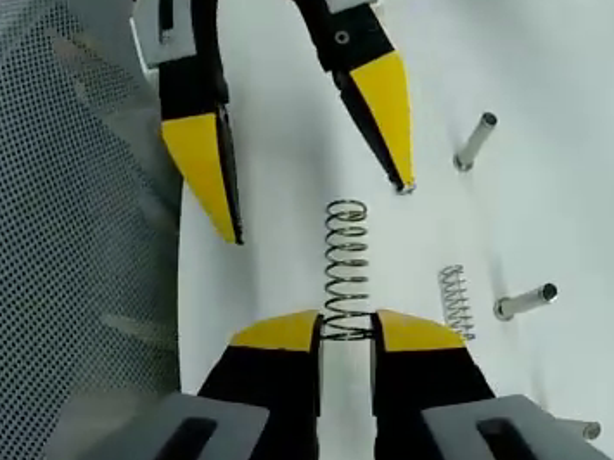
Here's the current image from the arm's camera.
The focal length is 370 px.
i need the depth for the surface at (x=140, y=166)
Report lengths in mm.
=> 282
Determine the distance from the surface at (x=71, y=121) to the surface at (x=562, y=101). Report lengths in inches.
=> 17.0
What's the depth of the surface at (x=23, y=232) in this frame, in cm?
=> 17.7
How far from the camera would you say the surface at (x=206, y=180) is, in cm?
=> 12.5
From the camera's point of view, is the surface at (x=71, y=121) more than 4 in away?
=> yes
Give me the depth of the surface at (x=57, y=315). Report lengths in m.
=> 0.192
